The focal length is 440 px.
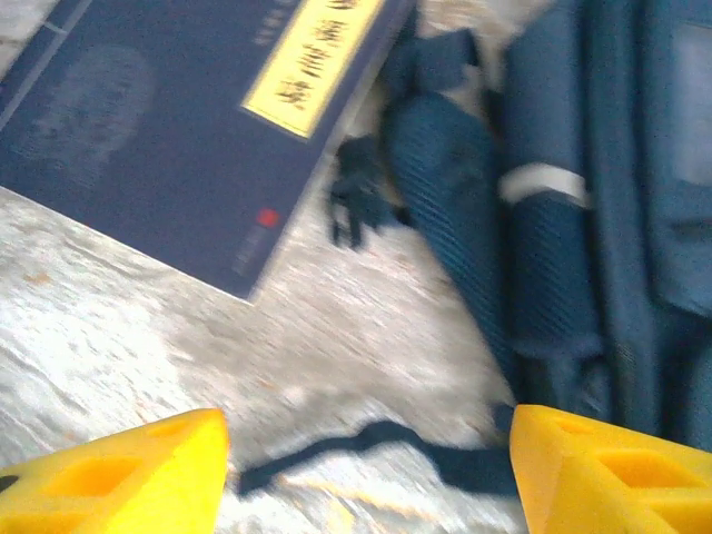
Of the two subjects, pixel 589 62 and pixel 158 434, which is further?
pixel 589 62

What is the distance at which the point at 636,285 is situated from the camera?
0.631ft

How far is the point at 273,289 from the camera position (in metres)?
0.205

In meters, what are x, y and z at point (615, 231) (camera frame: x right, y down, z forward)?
(0.118, -0.016, 0.195)

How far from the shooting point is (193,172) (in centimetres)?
18.7

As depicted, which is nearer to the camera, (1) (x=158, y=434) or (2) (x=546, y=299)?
(1) (x=158, y=434)

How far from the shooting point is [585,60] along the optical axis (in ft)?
0.681

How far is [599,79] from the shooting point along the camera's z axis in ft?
0.680

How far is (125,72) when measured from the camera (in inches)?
7.23

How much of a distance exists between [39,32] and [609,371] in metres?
0.277

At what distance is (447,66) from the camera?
196mm

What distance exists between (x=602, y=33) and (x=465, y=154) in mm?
87

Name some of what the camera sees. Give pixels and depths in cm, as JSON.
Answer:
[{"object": "navy book", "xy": [167, 111], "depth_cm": 18.6}, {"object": "backpack", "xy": [601, 223], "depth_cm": 19.5}, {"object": "dark strap", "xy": [382, 431], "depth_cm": 21.4}]

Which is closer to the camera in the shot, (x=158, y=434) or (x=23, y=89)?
(x=158, y=434)

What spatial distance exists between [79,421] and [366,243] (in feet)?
0.485

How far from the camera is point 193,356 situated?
0.193 metres

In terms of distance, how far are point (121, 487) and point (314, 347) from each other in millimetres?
146

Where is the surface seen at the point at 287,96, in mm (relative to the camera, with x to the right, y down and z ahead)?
(-30, -78, 200)
